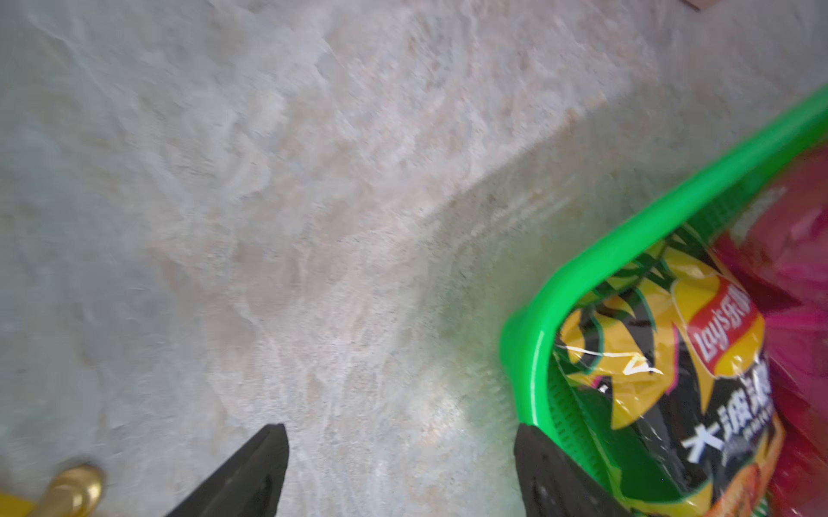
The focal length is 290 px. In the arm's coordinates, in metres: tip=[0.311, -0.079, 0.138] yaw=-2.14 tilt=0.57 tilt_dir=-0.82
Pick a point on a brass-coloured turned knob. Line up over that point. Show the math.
Brass-coloured turned knob: pixel (73, 494)
Going straight down, the gripper lands at: (379, 353)
Gap right in the picture ≈ -0.187 m
Gap up in the picture ≈ -0.070 m
Picture right, in the arm's axes = (cos(yaw), sin(yaw)) = (cos(-2.14), sin(-2.14)) = (-0.539, -0.842)
Picture up, in the arm's axes = (-sin(yaw), cos(yaw)) = (0.842, -0.539)
Move = gap right · picture right + gap up · picture up = -0.187 · (-0.539, -0.842) + (-0.070) · (0.842, -0.539) = (0.042, 0.195) m
New position = tip + move = (0.311, -0.079) + (0.042, 0.195) = (0.353, 0.116) m
Length of the move = √(0.042² + 0.195²) = 0.199 m
Lined up before the move (within 0.02 m)? 0.199 ≥ 0.02, so no
